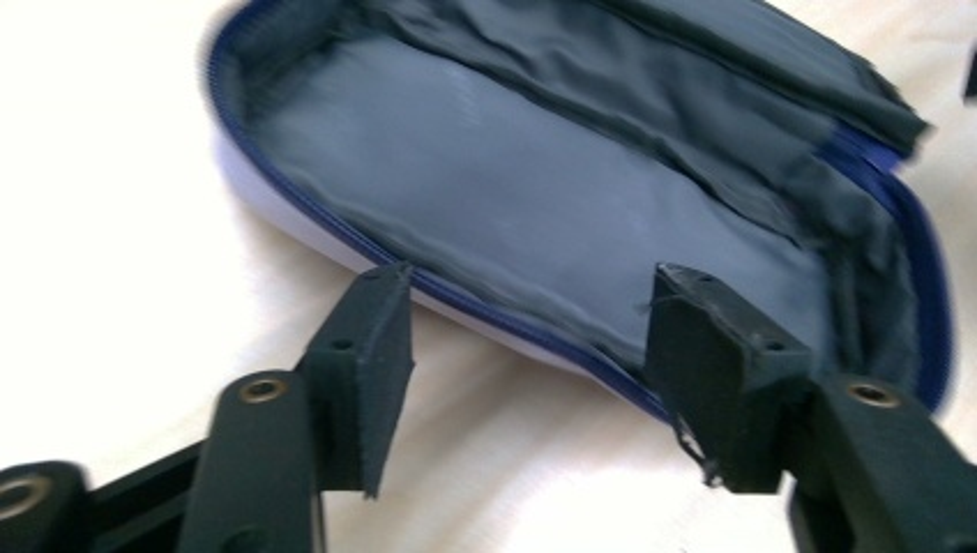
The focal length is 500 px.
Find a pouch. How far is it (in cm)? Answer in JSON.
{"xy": [540, 146], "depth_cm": 19.4}
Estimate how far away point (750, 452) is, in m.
0.075
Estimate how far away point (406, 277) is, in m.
0.096
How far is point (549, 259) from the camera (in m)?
0.176
